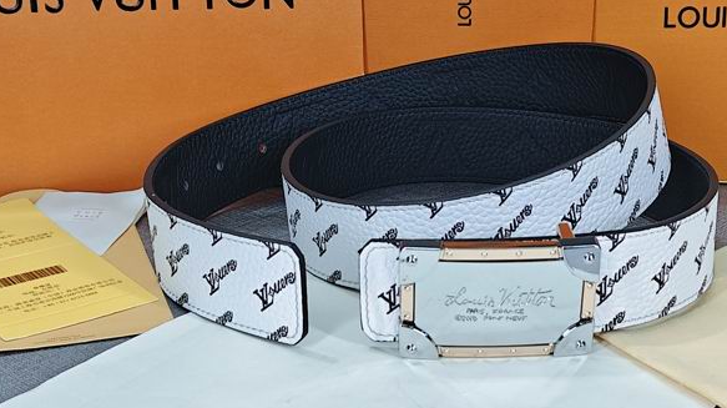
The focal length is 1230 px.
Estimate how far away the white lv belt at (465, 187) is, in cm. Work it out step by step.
Edge pixels: (146, 220), (718, 180)
Real span: about 25.2 cm
Apparent span = sqrt((718 - 146)^2 + (220 - 180)^2) = 573 px
Distance from the camera = focal length * real span / apparent span = 1230 * 25.2 / 573 = 54.1 cm
